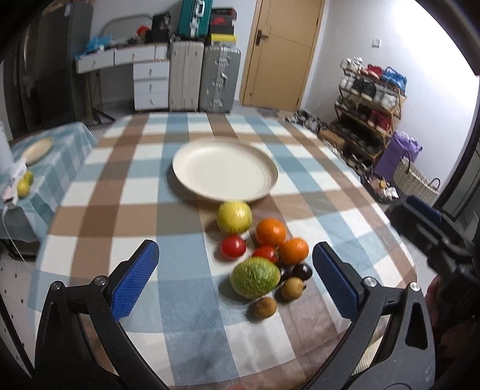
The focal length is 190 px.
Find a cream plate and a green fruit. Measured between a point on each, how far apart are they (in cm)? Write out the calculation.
Cream plate: at (220, 169), depth ≈ 35.8 cm
Green fruit: at (255, 277), depth ≈ 16.6 cm
Offset across the image ≈ 13.2 cm
Depth offset = 35.8 - 16.6 = 19.2 cm
Straight-line distance = √(offset across the image² + depth offset²) = √(13.2² + 19.2²) = 23.3 cm
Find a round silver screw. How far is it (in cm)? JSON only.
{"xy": [370, 282], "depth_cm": 6.0}
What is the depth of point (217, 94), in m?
1.63
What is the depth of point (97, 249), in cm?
19.0
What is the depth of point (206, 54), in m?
1.35
